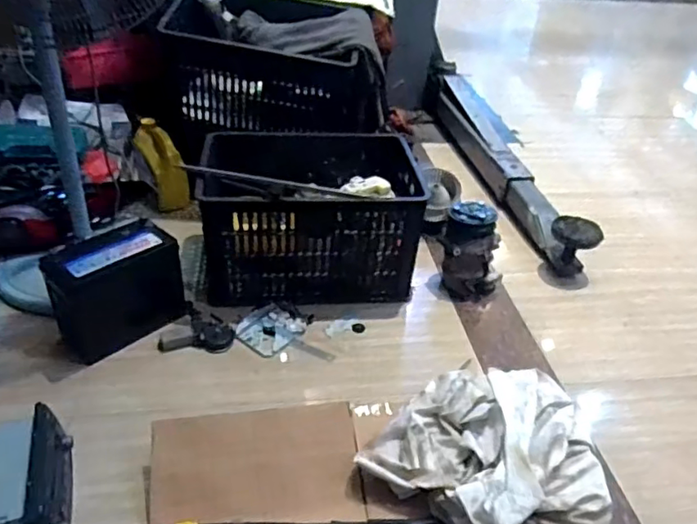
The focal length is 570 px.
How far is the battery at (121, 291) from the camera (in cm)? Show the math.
Edges: (53, 314), (181, 267)
Real size ≈ 27.6 cm
Size in pixels = √((181 - 53)² + (314 - 267)²) = 136 px
Depth = focal length · real size / size in pixels = 570 · 27.6 / 136 = 115.7 cm
